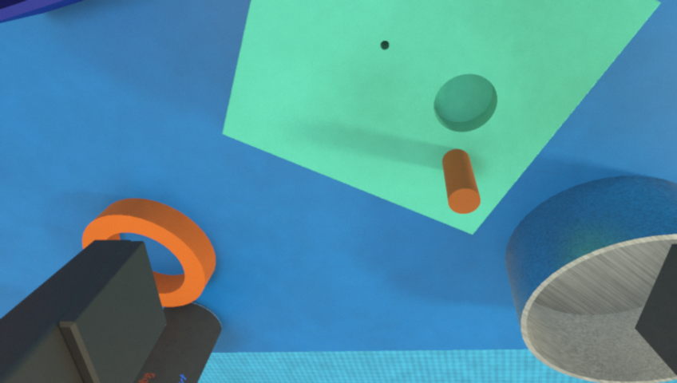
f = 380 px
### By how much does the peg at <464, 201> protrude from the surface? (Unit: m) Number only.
0.036

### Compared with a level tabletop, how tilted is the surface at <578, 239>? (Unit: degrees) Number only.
89

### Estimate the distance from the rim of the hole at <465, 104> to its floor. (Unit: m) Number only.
0.012

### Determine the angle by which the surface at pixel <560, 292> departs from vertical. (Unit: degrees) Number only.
90

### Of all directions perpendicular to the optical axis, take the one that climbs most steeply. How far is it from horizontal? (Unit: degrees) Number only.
35

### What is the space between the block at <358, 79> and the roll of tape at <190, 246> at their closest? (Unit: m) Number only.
0.141

